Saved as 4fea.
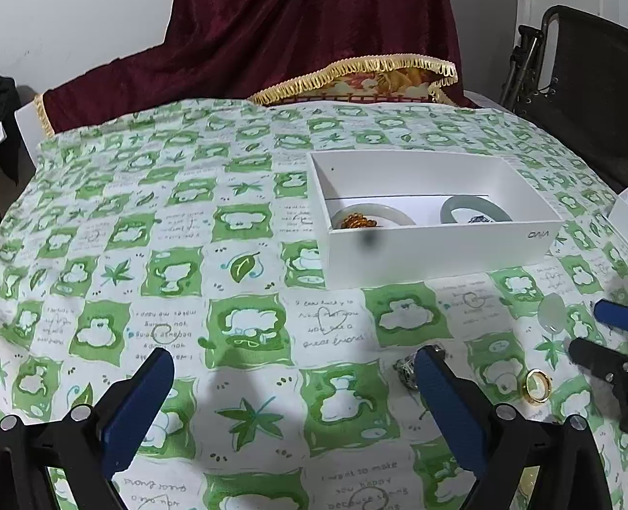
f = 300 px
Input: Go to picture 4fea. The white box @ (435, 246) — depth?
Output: About 16.1 centimetres
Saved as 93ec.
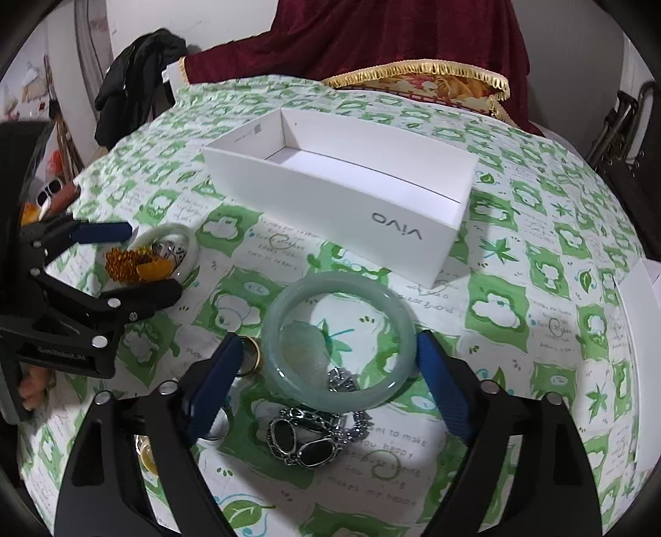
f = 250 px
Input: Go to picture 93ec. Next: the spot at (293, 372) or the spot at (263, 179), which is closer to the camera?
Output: The spot at (293, 372)
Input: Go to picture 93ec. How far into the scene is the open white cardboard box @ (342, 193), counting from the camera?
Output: About 12.0 centimetres
